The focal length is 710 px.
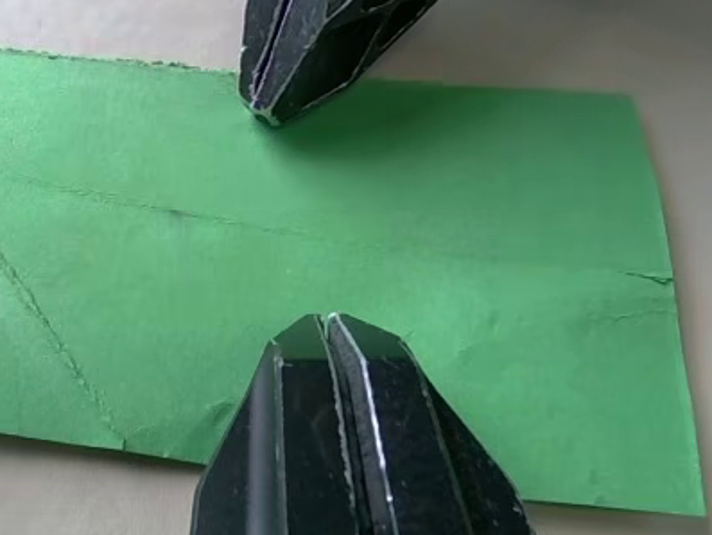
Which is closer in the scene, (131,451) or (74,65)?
(131,451)

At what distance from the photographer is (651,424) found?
10.3 cm

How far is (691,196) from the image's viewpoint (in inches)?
4.94

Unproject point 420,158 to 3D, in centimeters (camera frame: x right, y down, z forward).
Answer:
(1.1, -1.9, 12.6)

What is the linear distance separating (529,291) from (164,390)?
0.057m

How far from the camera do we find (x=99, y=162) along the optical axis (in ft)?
0.379

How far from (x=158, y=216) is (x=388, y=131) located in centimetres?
4.4

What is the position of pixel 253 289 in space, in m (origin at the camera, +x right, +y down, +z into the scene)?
(-0.016, 0.003, 0.107)

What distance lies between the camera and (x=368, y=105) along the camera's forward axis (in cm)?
13.1

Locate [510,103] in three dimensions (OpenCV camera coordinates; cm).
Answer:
(2.8, -3.0, 13.4)

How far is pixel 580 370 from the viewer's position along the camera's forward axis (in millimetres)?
107

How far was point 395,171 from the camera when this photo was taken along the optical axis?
124 mm

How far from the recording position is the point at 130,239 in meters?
0.108

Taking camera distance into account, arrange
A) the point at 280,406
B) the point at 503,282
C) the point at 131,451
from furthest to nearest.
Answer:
the point at 503,282 → the point at 131,451 → the point at 280,406

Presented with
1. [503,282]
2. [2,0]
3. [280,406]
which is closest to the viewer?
[280,406]

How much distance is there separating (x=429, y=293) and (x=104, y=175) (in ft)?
0.185

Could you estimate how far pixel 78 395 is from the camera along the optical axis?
0.092 meters

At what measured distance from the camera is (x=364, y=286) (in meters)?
0.111

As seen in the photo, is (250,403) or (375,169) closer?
(250,403)

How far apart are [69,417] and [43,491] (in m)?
0.010

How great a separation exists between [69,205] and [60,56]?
37 millimetres

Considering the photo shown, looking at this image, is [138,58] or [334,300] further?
[138,58]
